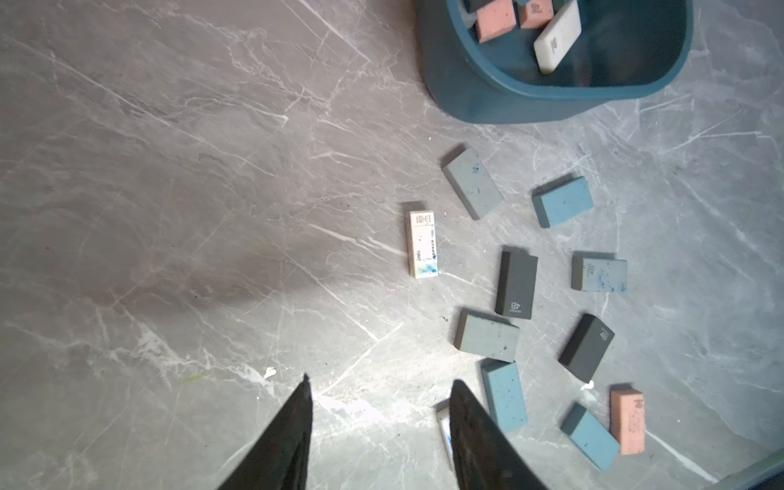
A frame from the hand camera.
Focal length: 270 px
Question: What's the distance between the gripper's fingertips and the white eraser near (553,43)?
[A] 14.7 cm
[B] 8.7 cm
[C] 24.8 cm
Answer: C

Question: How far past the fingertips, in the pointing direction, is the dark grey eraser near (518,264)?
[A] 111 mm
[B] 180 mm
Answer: A

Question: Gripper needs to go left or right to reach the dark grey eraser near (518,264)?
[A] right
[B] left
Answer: A

